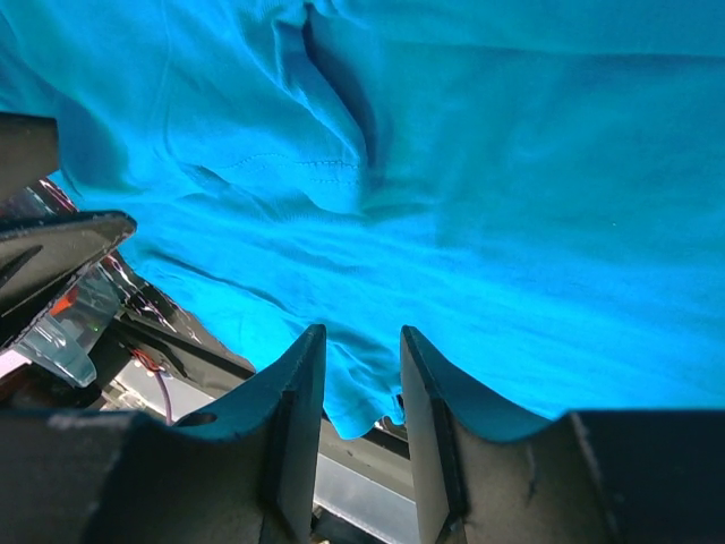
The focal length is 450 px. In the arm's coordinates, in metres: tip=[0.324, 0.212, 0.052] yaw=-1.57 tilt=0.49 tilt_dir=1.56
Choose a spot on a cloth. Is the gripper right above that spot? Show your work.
Cloth: at (492, 176)
Going straight down, the gripper lands at: (415, 250)
Error right in the picture ≈ 0.023 m
Error up in the picture ≈ 0.046 m
Picture right, in the arm's axes = (cos(yaw), sin(yaw)) = (cos(-1.57), sin(-1.57)) = (0.001, -1.000)
Picture up, in the arm's axes = (-sin(yaw), cos(yaw)) = (1.000, 0.001)
Move = error right · picture right + error up · picture up = 0.023 · (0.001, -1.000) + 0.046 · (1.000, 0.001) = (0.046, -0.023) m
Target = tip + move = (0.324, 0.212) + (0.046, -0.023) = (0.370, 0.189) m
Length of the move = √(0.046² + (-0.023)²) = 0.051 m
Lined up (within 0.02 m)? 0.051 ≥ 0.02, so no
